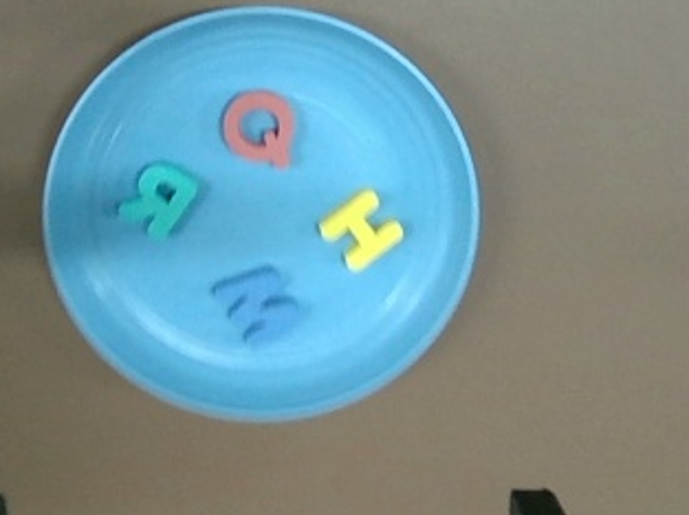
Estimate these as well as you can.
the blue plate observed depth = 406 mm
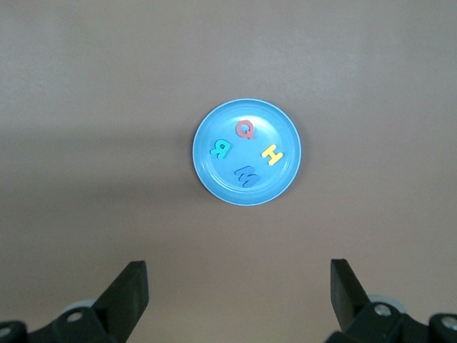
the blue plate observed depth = 589 mm
